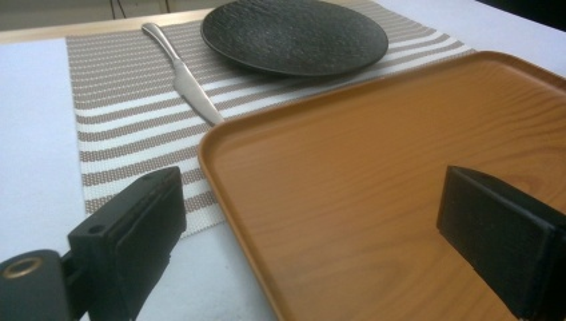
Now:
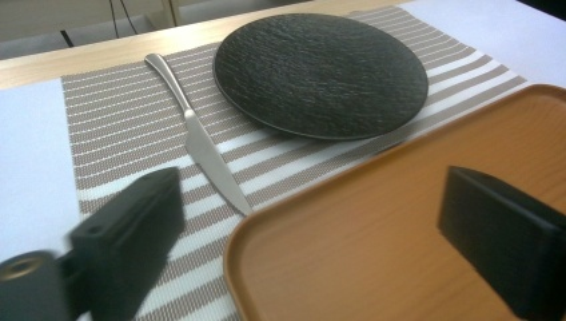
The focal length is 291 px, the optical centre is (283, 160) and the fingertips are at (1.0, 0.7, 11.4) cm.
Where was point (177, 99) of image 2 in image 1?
[168, 54]
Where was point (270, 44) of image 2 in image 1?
[252, 18]
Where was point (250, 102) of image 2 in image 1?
[232, 52]
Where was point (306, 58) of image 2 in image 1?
[282, 25]
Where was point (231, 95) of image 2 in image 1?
[216, 46]
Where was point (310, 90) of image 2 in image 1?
[285, 43]
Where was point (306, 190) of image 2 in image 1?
[273, 109]
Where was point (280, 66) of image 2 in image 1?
[260, 31]
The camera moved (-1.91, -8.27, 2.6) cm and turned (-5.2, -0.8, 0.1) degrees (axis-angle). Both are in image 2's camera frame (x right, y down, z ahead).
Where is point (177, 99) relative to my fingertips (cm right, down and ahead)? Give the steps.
In image 1: (168, 54)
Lens distortion: small
Corrected for the turn = (168, 54) rotated by (5.2, 0.8, -0.1) degrees = (168, 24)
Shift in y = 24 − 99 = -75 px
Pixels from centre = 24 − 160 = -136 px
Depth = (focal length × move down − pixels from centre × move ahead) ÷ shift = (291 × (-8.27) − (-136) × 2.6) ÷ (-75) = (-2406.57 − (-353.6)) ÷ (-75) = -2052.97 ÷ (-75) = 27.4 cm
Right of the camera = (x − centre x) × depth ÷ focal length = (177 − 283) × 27.4 ÷ 291 = -10.0 cm
Down from the camera = (y − centre y) × depth ÷ focal length = (99 − 160) × 27.4 ÷ 291 = -5.7 cm
From the fingertips = (right, down, depth) − fingertips = (-10.0, -5.7, 27.4) − (1.0, 0.7, 11.4) = (-11.0, -6.4, 16.0) cm
If I closed now, would that point be between the fingertips? no
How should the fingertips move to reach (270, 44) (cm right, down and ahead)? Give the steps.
In image 1: (252, 18)
Lens distortion: small
Corrected for the turn = (252, 18) rotated by (5.2, 0.8, -0.1) degrees = (254, -16)
Shift in y = -16 − 44 = -60 px
Pixels from centre = -16 − 160 = -176 px
Depth = (focal length × move down − pixels from centre × move ahead) ÷ shift = (291 × (-8.27) − (-176) × 2.6) ÷ (-60) = (-2406.57 − (-457.6)) ÷ (-60) = -1948.97 ÷ (-60) = 32.5 cm
Right of the camera = (x − centre x) × depth ÷ focal length = (270 − 283) × 32.5 ÷ 291 = -1.5 cm
Down from the camera = (y − centre y) × depth ÷ focal length = (44 − 160) × 32.5 ÷ 291 = -13.0 cm
From the fingertips = (right, down, depth) − fingertips = (-1.5, -13.0, 32.5) − (1.0, 0.7, 11.4) = (-2.5, -13.7, 21.1) cm
If I closed now, would that point be between the fingertips? no
